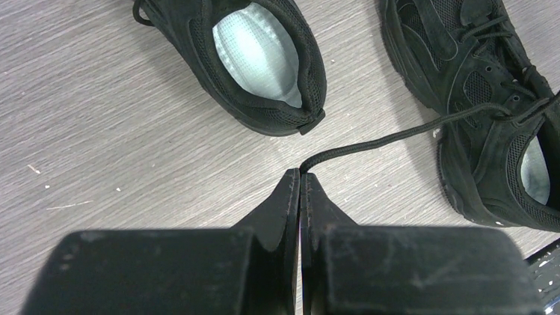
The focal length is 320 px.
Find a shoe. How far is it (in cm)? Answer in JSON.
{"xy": [214, 0], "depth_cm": 17.7}
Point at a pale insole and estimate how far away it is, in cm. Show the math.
Position in the image: (256, 51)
Edges: (236, 81), (291, 40)
Size in pixels = √((291 - 236)² + (81 - 40)²) = 69 px
Real size ≈ 4.4 cm
Depth = focal length × real size / size in pixels = 320 × 4.4 / 69 = 20.4 cm
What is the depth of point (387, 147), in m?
0.33
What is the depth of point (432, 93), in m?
0.28
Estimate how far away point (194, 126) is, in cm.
28.9
